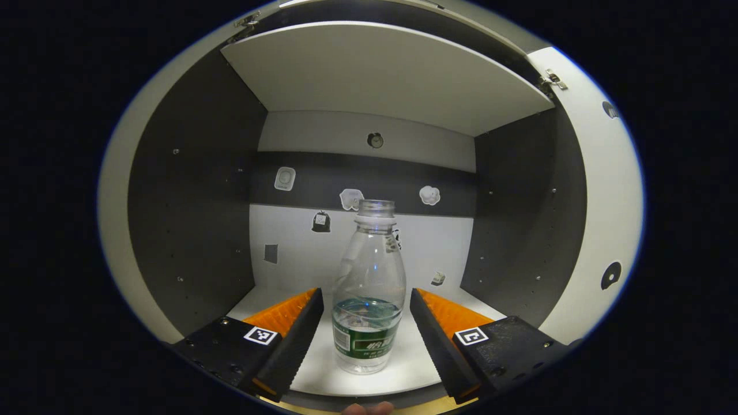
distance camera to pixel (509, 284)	23.9 cm
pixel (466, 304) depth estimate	30.9 cm
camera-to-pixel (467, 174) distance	37.7 cm
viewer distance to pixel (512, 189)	27.3 cm
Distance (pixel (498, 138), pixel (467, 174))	12.7 cm
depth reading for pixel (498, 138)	30.1 cm
